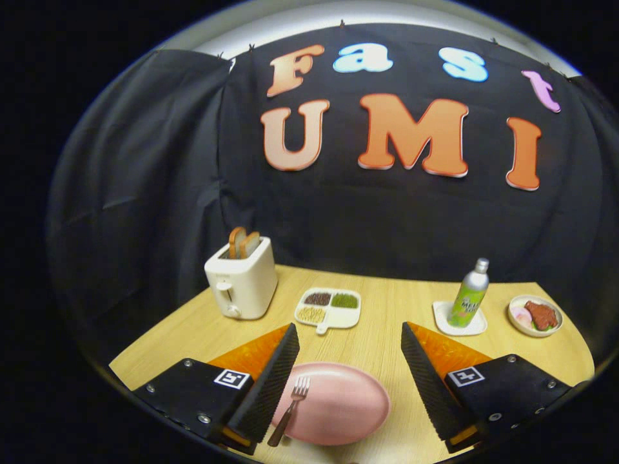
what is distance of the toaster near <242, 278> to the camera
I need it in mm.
439
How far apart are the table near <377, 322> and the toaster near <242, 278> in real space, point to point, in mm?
336
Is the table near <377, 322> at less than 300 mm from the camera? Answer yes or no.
No.
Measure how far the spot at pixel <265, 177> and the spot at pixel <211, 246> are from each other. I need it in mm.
451
